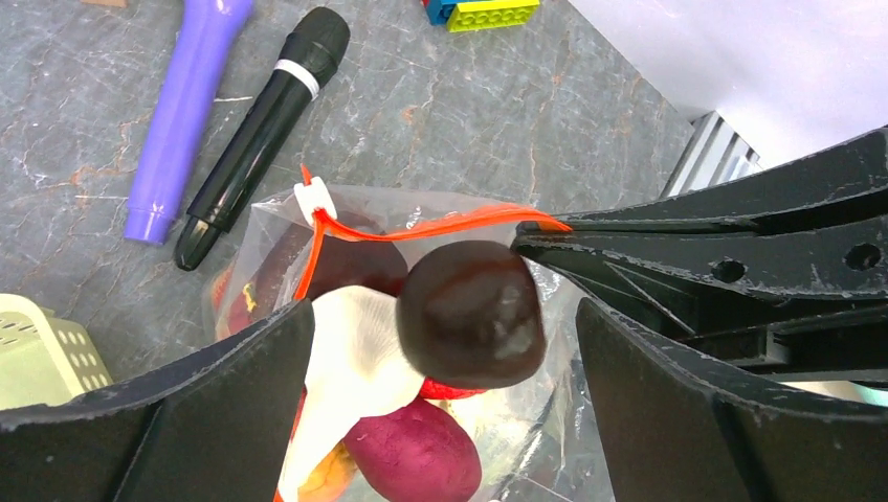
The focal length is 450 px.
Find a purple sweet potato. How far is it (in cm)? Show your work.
Position in the image: (412, 447)
Endpoints: (366, 477), (470, 440)
Size in the image = √((470 - 366)² + (477 - 440)²) = 110 px
Real size ≈ 5.3 cm
Distance from the camera = focal length · real size / size in the image = 450 · 5.3 / 110 = 21.7 cm
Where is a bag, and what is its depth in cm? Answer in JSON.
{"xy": [504, 415], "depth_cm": 39.7}
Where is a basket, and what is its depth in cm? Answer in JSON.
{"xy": [63, 363], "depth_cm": 22.9}
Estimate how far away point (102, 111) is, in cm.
33.0
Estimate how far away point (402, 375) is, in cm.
19.9
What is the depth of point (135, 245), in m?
0.32
